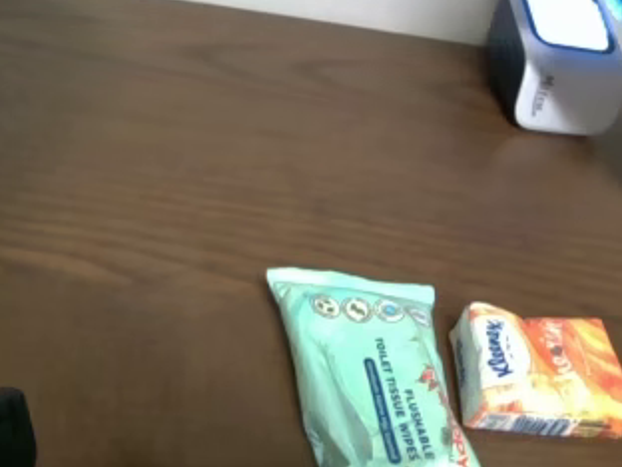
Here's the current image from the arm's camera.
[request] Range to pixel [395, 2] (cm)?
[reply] Depth: 58.2 cm.
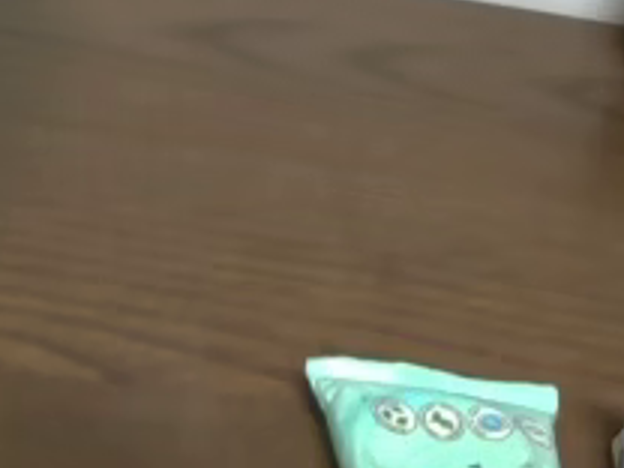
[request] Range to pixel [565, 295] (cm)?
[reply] Depth: 38.5 cm.
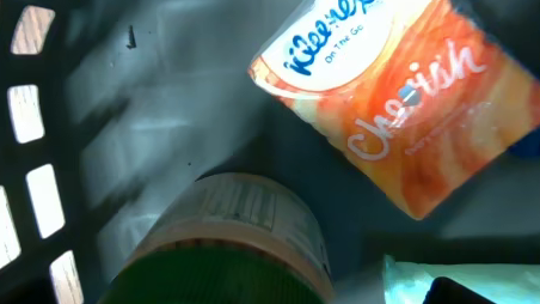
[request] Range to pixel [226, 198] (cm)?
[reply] Depth: 11.9 cm.
